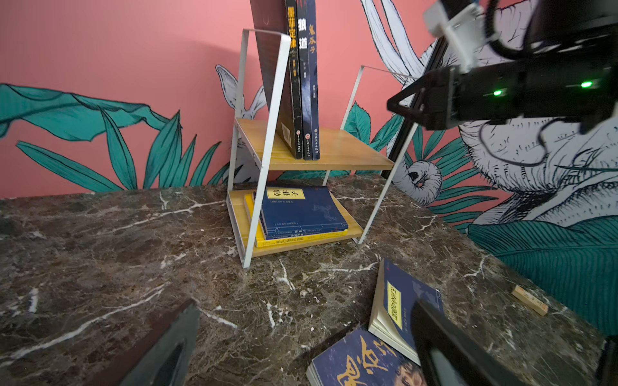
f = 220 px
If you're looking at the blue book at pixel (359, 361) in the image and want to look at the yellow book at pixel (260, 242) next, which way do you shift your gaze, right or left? left
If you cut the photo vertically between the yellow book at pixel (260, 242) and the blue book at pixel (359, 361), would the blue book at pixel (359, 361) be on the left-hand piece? no
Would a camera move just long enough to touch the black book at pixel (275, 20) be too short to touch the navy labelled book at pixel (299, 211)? yes
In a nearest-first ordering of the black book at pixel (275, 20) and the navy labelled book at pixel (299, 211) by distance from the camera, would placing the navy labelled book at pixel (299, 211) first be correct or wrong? wrong
